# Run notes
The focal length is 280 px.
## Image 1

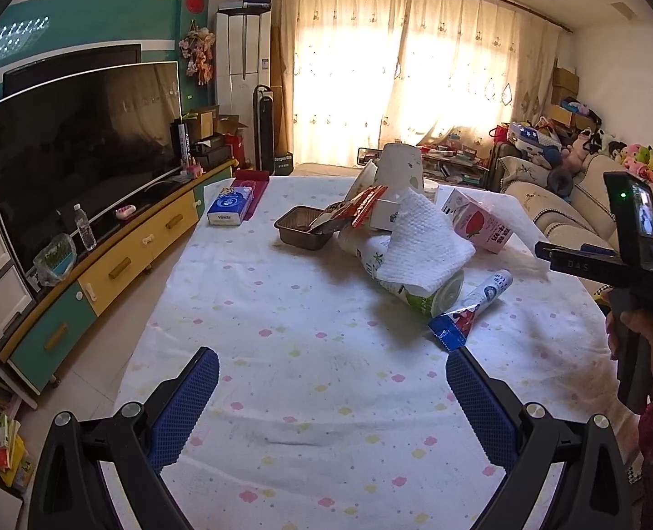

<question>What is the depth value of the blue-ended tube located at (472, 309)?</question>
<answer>235mm</answer>
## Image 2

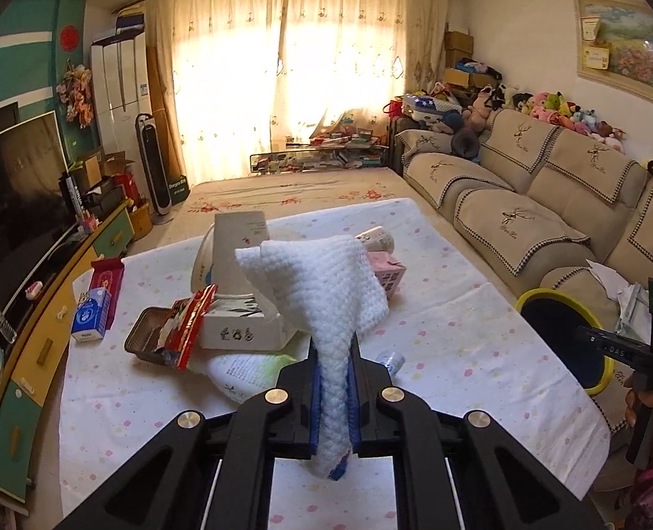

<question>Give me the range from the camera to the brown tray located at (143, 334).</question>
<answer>278mm</answer>
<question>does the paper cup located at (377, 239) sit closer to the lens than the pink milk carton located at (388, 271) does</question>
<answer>no</answer>
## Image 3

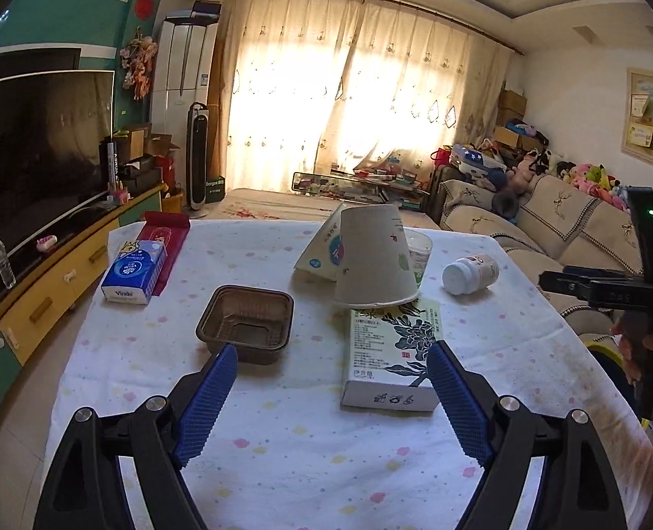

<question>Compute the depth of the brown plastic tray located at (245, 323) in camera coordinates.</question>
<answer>237mm</answer>
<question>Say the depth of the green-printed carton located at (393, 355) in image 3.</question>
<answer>188mm</answer>
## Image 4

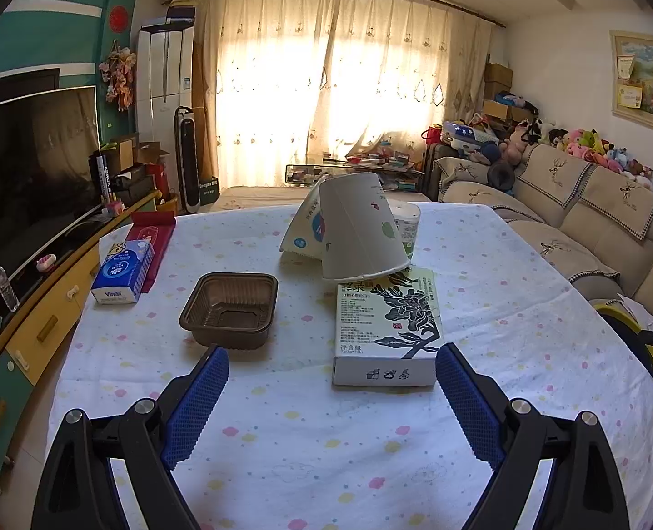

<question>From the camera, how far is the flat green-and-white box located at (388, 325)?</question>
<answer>182mm</answer>
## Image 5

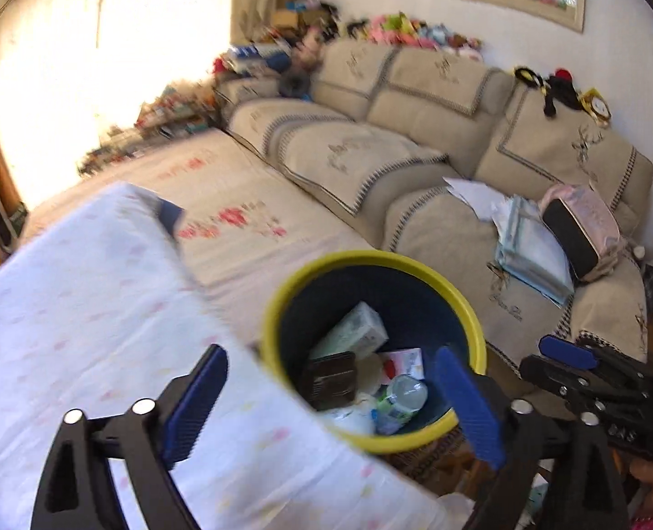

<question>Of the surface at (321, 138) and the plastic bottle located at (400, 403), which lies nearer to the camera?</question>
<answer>the plastic bottle located at (400, 403)</answer>
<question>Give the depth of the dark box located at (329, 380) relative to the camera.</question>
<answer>294mm</answer>
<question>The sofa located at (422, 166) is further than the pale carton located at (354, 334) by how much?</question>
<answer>675mm</answer>
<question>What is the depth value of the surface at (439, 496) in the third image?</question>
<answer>120mm</answer>
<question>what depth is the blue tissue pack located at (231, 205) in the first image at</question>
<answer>400mm</answer>
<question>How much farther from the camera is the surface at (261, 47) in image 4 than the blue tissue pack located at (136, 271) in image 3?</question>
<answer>1781mm</answer>
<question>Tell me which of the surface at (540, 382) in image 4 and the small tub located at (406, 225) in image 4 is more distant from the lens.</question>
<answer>the small tub located at (406, 225) in image 4</answer>
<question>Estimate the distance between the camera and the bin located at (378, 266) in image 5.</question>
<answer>344mm</answer>
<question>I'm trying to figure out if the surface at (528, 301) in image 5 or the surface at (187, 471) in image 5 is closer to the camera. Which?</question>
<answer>the surface at (187, 471) in image 5</answer>
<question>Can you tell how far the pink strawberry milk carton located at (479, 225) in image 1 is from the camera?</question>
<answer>318mm</answer>
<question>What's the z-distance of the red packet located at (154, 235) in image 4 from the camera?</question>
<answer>303mm</answer>
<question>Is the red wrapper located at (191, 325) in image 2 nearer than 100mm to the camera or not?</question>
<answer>no</answer>
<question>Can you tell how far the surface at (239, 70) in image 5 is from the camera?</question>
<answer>1679mm</answer>
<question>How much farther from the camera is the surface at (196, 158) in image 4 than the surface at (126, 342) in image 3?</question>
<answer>2023mm</answer>
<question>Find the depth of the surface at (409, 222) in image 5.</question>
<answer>836mm</answer>
